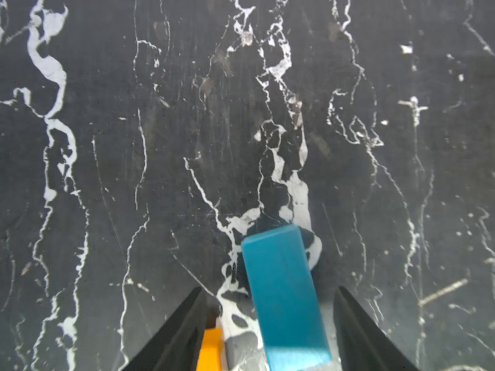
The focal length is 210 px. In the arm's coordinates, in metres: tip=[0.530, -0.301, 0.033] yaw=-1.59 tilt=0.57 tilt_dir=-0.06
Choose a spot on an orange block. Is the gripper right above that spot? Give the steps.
Orange block: at (210, 350)
Spot straight below the gripper: (270, 298)
Offset right in the picture ~ -0.029 m
Offset up in the picture ~ -0.026 m
Picture right, in the arm's axes = (cos(yaw), sin(yaw)) = (cos(-1.59), sin(-1.59)) = (-0.019, -1.000)
Picture up, in the arm's axes = (-sin(yaw), cos(yaw)) = (1.000, -0.019)
Move = offset right * picture right + offset up * picture up = -0.029 * (-0.019, -1.000) + (-0.026) * (1.000, -0.019) = (-0.025, 0.029) m
New position = tip + move = (0.530, -0.301) + (-0.025, 0.029) = (0.505, -0.272) m
Distance to move = sqrt((-0.025)**2 + 0.029**2) = 0.038 m
Lined up (within 0.02 m)? 0.038 >= 0.02, so no
